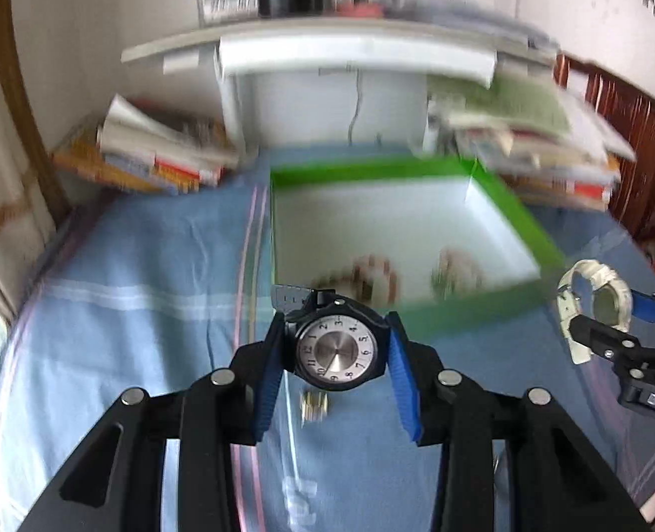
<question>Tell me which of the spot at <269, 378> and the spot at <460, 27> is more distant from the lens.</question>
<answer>That's the spot at <460, 27>.</answer>
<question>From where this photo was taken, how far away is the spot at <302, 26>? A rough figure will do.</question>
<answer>Somewhere near 185 mm.</answer>
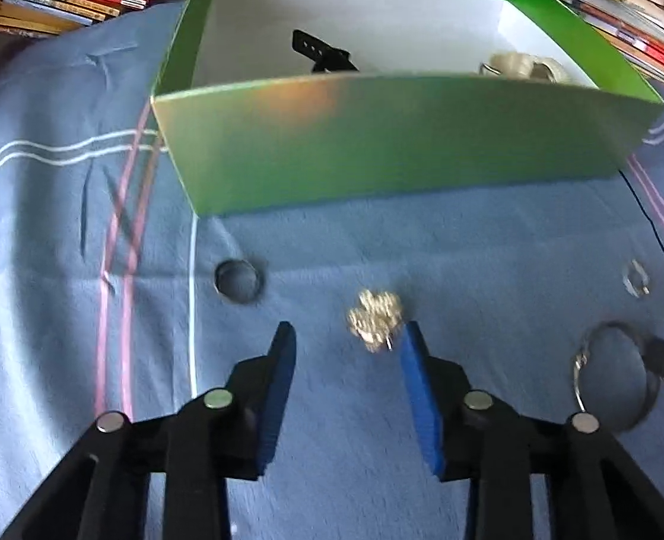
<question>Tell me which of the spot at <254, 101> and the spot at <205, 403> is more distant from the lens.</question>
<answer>That's the spot at <254, 101>.</answer>
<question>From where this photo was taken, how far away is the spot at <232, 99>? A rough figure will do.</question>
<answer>Somewhere near 108 mm.</answer>
